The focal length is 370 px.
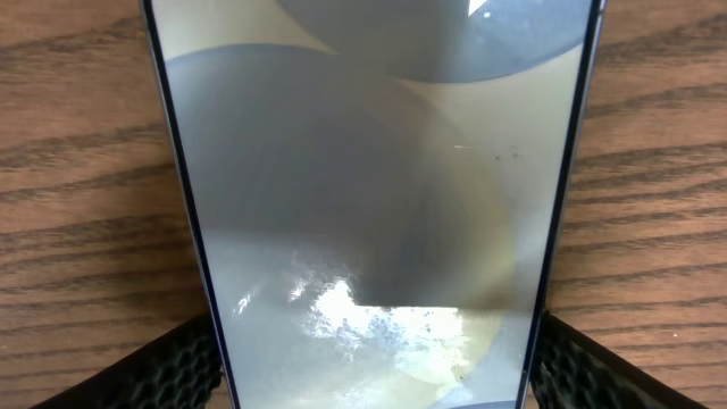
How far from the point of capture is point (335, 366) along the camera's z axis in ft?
0.294

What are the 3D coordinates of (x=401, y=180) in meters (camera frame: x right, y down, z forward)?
(0.007, -0.005, 0.072)

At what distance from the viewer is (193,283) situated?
90mm

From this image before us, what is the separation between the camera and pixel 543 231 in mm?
76

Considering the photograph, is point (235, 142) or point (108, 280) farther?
point (108, 280)

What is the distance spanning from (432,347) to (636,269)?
5.3 centimetres

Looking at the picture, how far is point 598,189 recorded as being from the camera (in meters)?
0.081

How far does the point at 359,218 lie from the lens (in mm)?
75

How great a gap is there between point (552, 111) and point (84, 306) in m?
0.117

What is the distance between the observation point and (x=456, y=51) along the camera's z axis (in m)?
0.063

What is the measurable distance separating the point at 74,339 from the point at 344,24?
0.346 ft

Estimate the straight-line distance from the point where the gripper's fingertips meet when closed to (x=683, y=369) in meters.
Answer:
0.091

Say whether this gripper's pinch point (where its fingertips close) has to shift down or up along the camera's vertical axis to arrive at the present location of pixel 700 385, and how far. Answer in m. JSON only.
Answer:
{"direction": "down", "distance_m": 0.018}

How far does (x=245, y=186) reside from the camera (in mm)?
72

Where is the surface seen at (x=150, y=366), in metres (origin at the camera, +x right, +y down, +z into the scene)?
(-0.041, 0.031, 0.069)

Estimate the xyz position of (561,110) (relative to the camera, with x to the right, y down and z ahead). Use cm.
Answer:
(3.6, -1.7, 6.7)

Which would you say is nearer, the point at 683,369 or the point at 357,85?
the point at 357,85

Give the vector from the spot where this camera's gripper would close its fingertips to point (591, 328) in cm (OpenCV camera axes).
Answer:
(6.0, -0.1, 0.1)

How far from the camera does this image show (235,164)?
0.231ft

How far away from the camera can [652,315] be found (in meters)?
0.094

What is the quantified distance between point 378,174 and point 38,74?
7.0 cm

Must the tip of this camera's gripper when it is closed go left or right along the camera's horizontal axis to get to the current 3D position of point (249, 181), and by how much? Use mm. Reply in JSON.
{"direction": "left", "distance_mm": 21}

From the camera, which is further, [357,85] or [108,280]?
[108,280]

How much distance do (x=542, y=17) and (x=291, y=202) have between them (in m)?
0.055

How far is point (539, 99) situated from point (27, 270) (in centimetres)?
12.1
